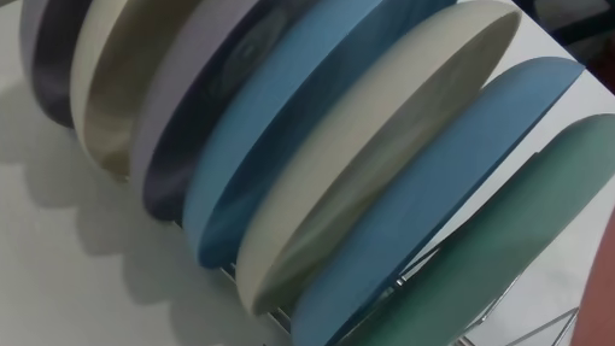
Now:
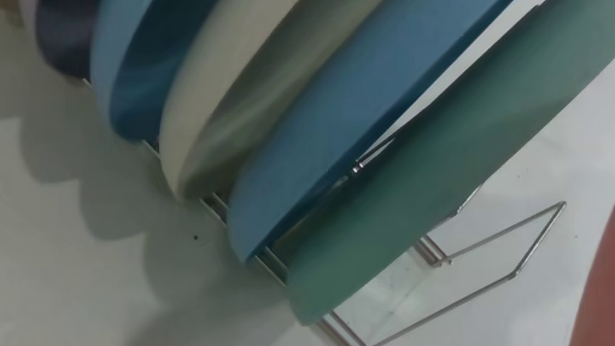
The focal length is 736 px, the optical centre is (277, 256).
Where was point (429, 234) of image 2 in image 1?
[467, 336]
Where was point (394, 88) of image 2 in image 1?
[419, 225]
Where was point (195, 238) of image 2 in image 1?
[263, 345]
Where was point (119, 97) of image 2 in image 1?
[205, 236]
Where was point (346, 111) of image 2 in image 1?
[383, 243]
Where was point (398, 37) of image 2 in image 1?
[420, 188]
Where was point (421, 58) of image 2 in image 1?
[438, 202]
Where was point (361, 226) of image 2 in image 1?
[401, 331]
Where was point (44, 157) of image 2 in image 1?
[140, 284]
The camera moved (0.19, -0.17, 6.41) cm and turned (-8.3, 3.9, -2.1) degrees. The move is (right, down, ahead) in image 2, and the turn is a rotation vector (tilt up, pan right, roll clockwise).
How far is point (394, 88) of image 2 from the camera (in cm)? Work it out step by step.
Same point in image 1: (419, 225)
Lens distortion: small
With the camera's turn undone = (419, 225) rotated by (8.3, -3.9, 2.1) degrees = (372, 122)
Parallax in y = 122 - 88 = 34 px
Pixels from centre = 122 - 256 = -134 px
Depth = (focal length * move down - pixels from centre * move ahead) / parallax = (736 * (-0.17) - (-134) * 6.41) / 34 = (-125.12 - (-858.94)) / 34 = 733.82 / 34 = 21.6 cm
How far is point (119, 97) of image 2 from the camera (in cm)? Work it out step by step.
Same point in image 1: (205, 236)
Lens distortion: small
With the camera's turn undone = (205, 236) rotated by (8.3, -3.9, 2.1) degrees = (155, 124)
Parallax in x = 155 - 119 = 36 px
Pixels from centre = 155 - 277 = -122 px
Depth = (focal length * move right - pixels from centre * move ahead) / parallax = (736 * 0.19 - (-122) * 6.41) / 36 = (139.84 - (-782.02)) / 36 = 921.86 / 36 = 25.6 cm
